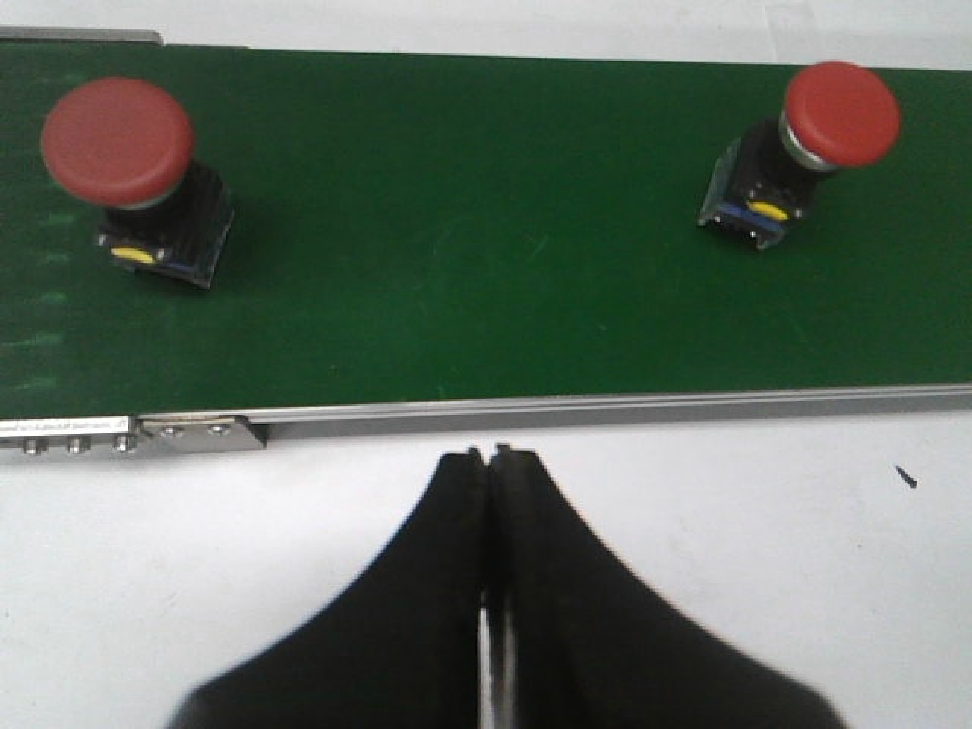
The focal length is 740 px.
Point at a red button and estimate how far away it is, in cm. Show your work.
Location: (116, 140)
Opposite edges: (117, 78), (117, 205)
Apparent span = 205 - 78 = 127 px
Real span: about 3.6 cm
Distance = focal length * real span / apparent span = 740 * 3.6 / 127 = 21.0 cm
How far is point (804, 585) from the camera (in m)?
0.337
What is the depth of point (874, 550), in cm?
34.6
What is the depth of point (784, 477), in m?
0.351
